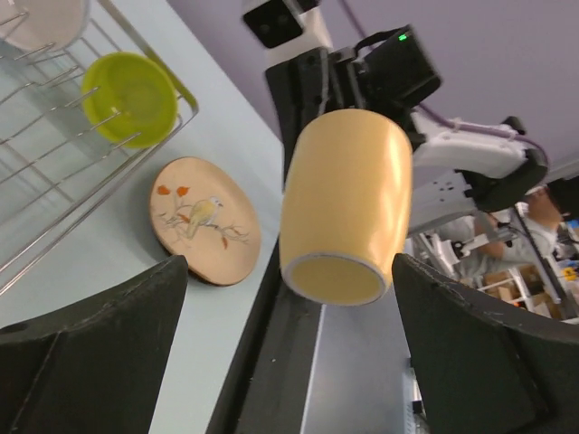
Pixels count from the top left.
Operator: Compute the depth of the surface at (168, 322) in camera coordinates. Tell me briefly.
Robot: The camera sees the surface at (168, 322) at a depth of 12.6cm.
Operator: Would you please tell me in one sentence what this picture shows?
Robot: A yellow-orange cup appears between two dark gripper fingers, above a pale tabletop with a decorated plate and a wire rack holding dishes.
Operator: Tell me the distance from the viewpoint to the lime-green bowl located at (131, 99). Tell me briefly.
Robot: The lime-green bowl located at (131, 99) is at a depth of 44.7cm.
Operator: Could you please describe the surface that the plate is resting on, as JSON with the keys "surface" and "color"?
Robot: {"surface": "smooth, flat tabletop", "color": "white or pale grey"}
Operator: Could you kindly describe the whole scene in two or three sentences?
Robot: On the left, a pale tabletop holds a metal wire rack with a lime-green bowl in it, and a peach-colored plate with a bird design lies nearby. A yellow-orange cup is in the middle, between the dark fingers of a gripper. Behind it are a black and white robot arm, a plain purplish-grey surface and a blurry, cluttered area where a person is partly visible.
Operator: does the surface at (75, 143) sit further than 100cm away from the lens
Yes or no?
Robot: No
